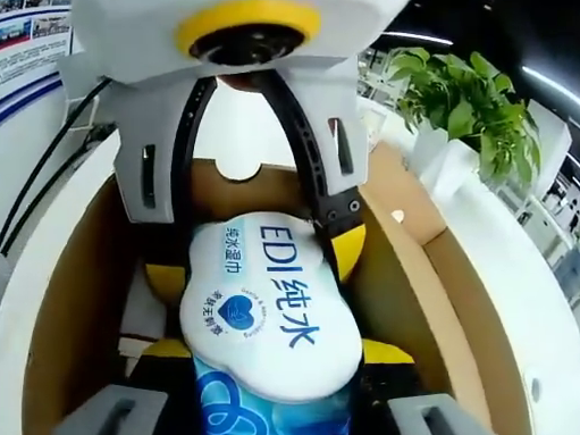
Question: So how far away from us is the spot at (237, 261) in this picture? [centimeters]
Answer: It's roughly 11.0 cm from the lens.

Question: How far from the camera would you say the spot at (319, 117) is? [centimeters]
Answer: Estimated at 8.9 cm.

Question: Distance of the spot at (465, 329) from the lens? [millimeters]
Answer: It's 165 mm away.

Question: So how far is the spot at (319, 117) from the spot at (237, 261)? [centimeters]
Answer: About 7.4 cm apart.

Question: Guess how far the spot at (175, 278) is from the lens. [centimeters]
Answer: Depth: 10.4 cm.

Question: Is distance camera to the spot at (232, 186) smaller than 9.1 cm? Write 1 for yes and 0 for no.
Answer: 0

